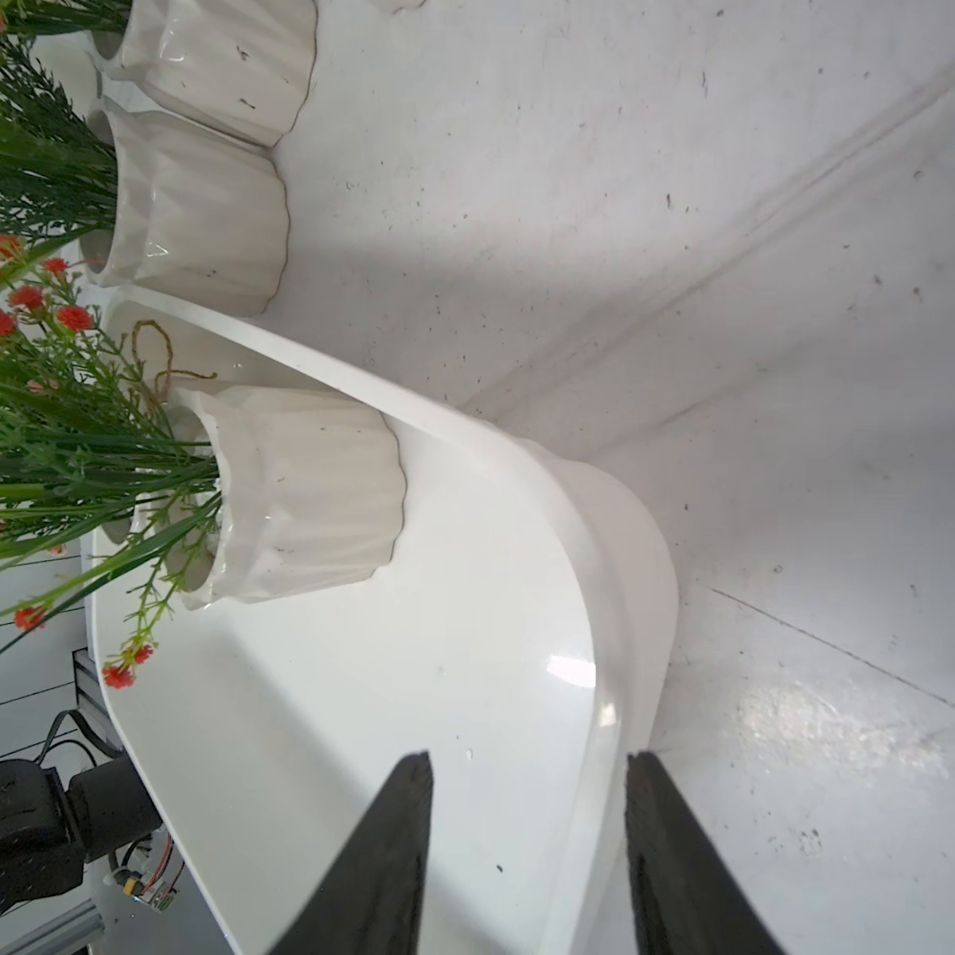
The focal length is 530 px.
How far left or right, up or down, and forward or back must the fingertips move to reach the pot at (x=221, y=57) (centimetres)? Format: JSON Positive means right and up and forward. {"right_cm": -14.9, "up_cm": 14.1, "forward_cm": 25.0}
